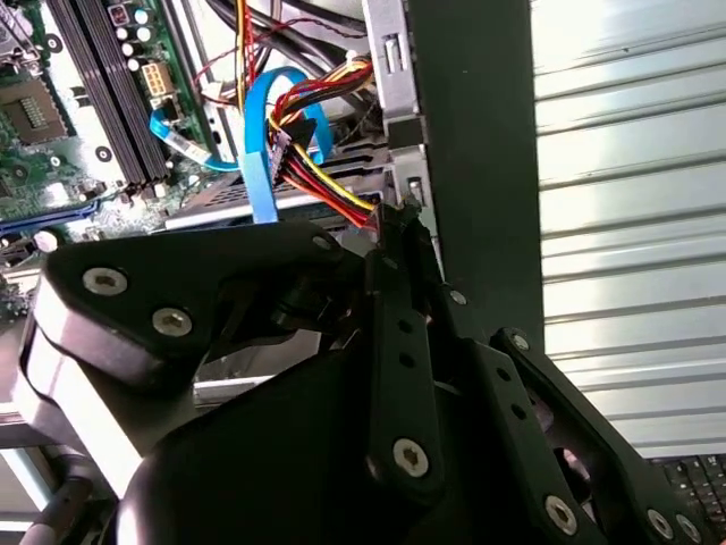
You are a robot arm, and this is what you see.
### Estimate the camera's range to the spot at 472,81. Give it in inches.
Close to 5.4 in.

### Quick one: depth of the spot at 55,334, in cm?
Roughly 6.7 cm.

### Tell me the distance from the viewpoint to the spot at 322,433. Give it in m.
I'd say 0.071 m.

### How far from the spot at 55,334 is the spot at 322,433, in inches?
Around 1.7 in.

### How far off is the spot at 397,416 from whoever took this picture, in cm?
7.1 cm.

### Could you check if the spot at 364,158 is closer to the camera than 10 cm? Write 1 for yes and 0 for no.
0

